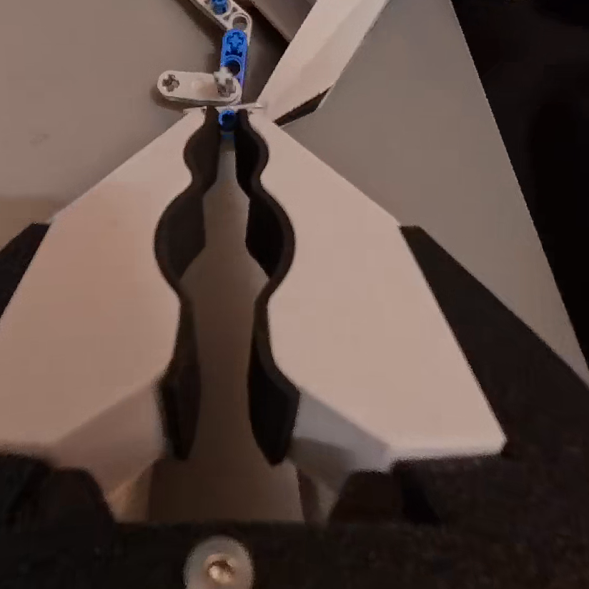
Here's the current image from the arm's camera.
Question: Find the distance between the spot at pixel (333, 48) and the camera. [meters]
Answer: 0.150 m.

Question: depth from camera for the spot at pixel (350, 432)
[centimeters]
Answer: 7.2 cm.

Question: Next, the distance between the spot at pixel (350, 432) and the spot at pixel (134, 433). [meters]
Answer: The distance is about 0.025 m.

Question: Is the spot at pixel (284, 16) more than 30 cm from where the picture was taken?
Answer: No

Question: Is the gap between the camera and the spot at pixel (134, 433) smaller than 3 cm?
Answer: No

